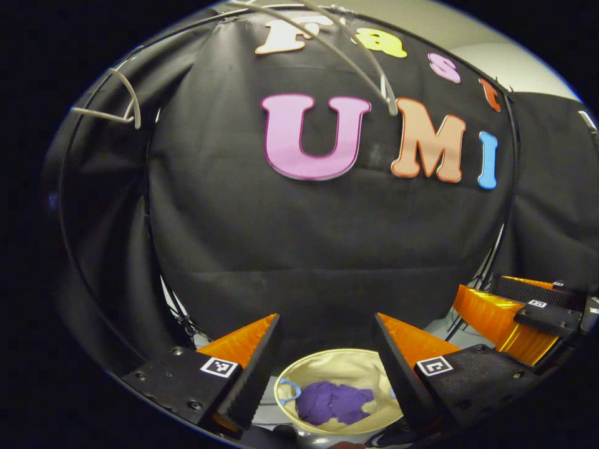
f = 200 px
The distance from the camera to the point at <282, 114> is 18.7 inches.
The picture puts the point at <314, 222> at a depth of 22.0 inches.
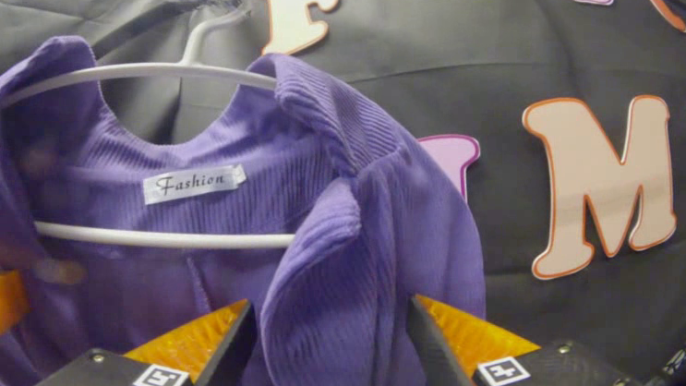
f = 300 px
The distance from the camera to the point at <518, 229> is 15.1 inches.
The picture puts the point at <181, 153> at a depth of 6.6 inches.
